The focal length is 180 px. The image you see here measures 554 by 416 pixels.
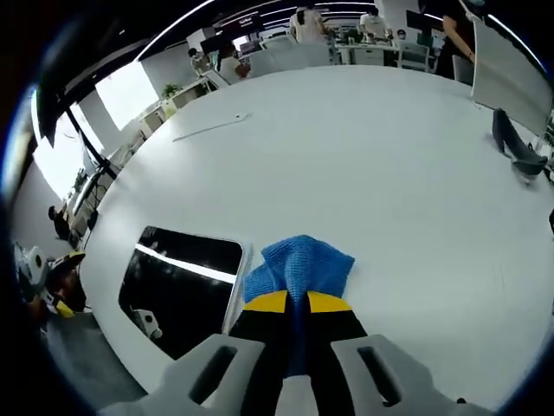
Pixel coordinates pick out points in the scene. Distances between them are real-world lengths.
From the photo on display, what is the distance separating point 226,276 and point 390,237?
0.17m

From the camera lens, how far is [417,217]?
0.527 ft

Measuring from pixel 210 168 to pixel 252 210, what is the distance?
0.495 ft

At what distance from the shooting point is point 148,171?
41.9 cm

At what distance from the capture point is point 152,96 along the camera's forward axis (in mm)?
3258

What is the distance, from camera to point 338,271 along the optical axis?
0.416ft

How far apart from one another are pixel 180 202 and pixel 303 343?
0.28 meters

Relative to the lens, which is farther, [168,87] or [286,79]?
[168,87]

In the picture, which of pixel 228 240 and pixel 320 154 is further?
pixel 320 154

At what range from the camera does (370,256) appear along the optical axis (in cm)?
15.3

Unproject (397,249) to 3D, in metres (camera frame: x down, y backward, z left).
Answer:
(0.037, -0.149, -0.106)

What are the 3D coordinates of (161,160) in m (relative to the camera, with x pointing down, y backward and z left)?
(-0.144, -0.425, 0.368)

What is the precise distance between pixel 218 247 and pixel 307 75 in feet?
2.39

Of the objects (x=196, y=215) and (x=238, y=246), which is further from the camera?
(x=196, y=215)

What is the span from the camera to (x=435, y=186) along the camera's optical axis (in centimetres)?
17.5

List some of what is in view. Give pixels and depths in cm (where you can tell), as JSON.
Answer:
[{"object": "mirror", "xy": [177, 289]}, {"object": "blue cleaning cloth", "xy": [299, 268], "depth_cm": 11.3}]

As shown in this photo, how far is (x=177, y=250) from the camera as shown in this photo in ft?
0.67

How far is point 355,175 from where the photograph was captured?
0.703 feet
